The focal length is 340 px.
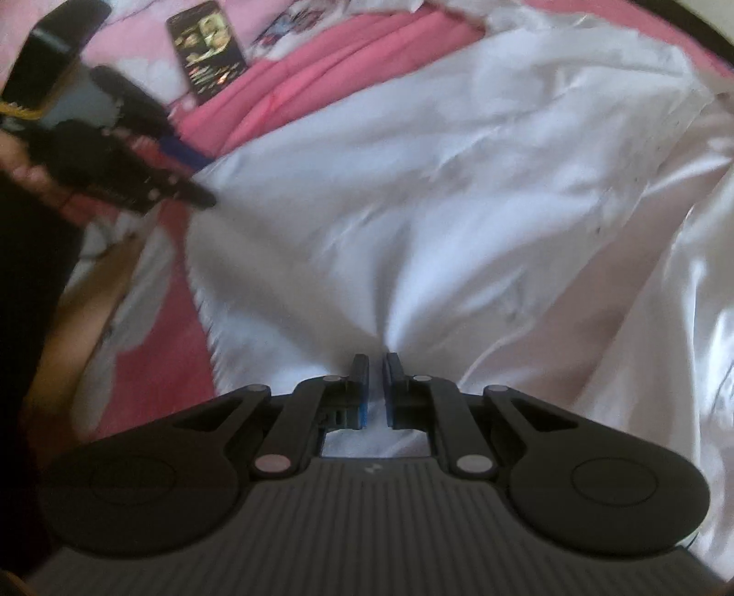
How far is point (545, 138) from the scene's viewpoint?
202mm

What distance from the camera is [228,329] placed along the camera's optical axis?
187 millimetres

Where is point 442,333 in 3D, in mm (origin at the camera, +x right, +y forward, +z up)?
(33, 163, -21)

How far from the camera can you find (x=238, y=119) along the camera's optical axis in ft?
0.908

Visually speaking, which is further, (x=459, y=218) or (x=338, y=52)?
(x=338, y=52)

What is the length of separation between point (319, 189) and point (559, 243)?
0.149 meters

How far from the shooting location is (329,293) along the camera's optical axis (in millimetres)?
171

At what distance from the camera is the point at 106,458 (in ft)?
0.154

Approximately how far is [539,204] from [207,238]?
0.216 metres

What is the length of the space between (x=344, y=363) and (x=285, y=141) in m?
0.177

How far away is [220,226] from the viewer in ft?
0.721

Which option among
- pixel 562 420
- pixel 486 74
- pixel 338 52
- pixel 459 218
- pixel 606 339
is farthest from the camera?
pixel 338 52

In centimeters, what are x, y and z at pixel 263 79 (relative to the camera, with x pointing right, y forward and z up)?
(-11.7, 30.3, 22.4)

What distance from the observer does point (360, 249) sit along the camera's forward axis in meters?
0.187

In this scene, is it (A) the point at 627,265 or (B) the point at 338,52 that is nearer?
(A) the point at 627,265

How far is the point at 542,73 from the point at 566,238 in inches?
7.30

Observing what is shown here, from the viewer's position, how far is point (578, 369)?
137 millimetres

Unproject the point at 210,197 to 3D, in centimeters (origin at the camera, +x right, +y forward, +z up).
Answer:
(-12.0, 22.6, 6.7)

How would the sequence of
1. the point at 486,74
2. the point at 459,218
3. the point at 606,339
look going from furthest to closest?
1. the point at 486,74
2. the point at 459,218
3. the point at 606,339

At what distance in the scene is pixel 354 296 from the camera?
17.0cm

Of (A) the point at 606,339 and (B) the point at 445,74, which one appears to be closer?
(A) the point at 606,339

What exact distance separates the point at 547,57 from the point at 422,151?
7.93 inches

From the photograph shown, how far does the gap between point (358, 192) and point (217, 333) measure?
12.1 cm
